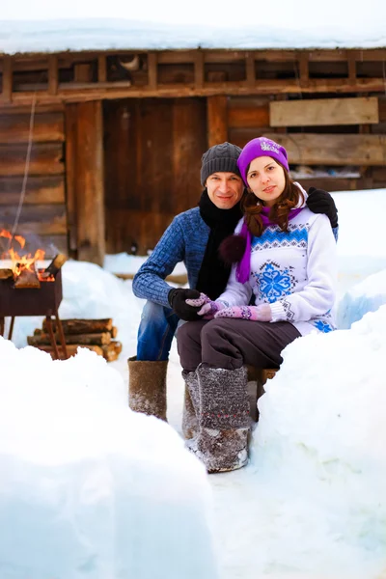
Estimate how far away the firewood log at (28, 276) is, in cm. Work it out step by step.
Opposite edges: (14, 283), (40, 283)
Actual size ~ 20.8 cm
Size in pixels = 40 - 14 = 26 px
Focal length ~ 690 px
Depth = focal length * actual size / size in pixels = 690 * 20.8 / 26 = 552.0 cm
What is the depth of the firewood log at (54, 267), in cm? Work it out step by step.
Opposite edges: (64, 254), (41, 278)
Actual size ~ 27.9 cm
Size in pixels = sqrt((64 - 41)**2 + (278 - 254)**2) = 33 px
Depth = focal length * actual size / size in pixels = 690 * 27.9 / 33 = 583.4 cm
